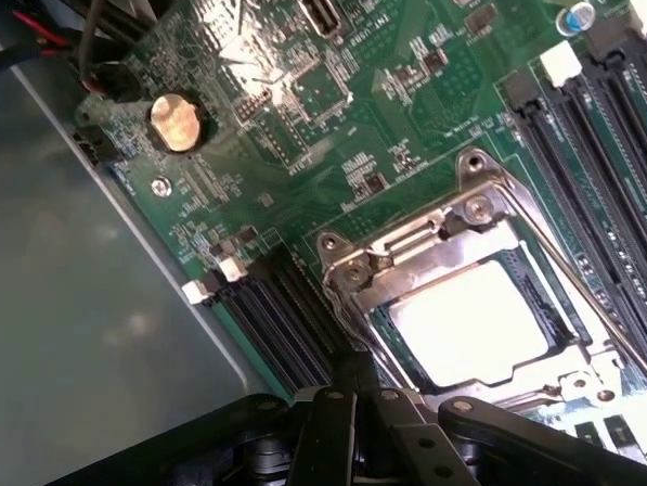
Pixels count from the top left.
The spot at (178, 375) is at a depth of 15.6 cm.
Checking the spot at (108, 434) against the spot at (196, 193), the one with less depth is the spot at (108, 434).
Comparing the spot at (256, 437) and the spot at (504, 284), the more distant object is the spot at (504, 284).
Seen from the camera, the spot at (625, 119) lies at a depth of 11.6 cm.
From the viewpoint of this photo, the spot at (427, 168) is 13.7 cm away.
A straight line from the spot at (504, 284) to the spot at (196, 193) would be 11.4 cm long.
